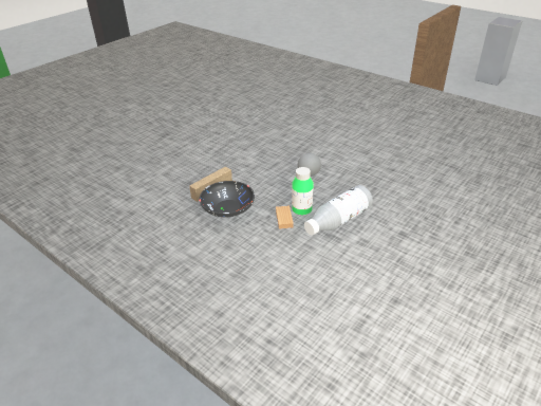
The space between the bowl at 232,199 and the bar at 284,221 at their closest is 4.9 cm.
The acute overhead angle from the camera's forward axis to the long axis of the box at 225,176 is 45°.
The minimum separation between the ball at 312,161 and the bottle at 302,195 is 8.4 cm.
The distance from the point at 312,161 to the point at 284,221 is 19.0 cm.
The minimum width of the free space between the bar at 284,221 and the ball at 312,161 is 11.9 cm.
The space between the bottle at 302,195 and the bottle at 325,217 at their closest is 3.2 cm.
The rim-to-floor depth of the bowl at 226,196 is 2.9 cm.
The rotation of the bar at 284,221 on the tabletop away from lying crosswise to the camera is 84°.
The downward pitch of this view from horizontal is 37°.
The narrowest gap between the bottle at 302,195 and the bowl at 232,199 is 8.1 cm.
